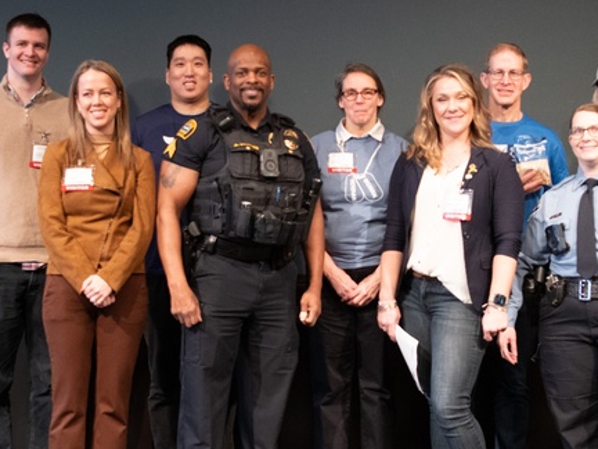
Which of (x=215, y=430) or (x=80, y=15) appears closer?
(x=215, y=430)

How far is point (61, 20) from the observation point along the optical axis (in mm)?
4486

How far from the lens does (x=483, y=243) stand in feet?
10.9

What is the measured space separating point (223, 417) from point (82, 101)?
1.20 meters

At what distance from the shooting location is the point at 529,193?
3.73 metres

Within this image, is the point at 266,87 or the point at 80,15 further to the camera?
the point at 80,15

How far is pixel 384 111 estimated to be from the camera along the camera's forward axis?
4463 millimetres

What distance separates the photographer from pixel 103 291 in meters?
3.29

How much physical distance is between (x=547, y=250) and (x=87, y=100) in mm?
1669

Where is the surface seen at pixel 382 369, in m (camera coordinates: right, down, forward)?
(0.31, 0.53, 3.61)

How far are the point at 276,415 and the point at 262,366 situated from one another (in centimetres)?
18

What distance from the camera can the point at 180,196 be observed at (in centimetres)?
335

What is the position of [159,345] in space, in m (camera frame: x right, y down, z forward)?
(-0.54, 0.47, 3.85)

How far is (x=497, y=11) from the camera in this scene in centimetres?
446

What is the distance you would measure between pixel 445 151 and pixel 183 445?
137cm

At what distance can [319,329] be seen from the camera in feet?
11.8

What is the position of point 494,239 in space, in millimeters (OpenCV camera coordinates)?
(670, 49, 3327)

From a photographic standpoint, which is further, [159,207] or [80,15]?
[80,15]

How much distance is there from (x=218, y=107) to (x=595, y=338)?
4.95ft

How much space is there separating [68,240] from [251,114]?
76cm

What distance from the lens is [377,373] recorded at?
3.61 metres
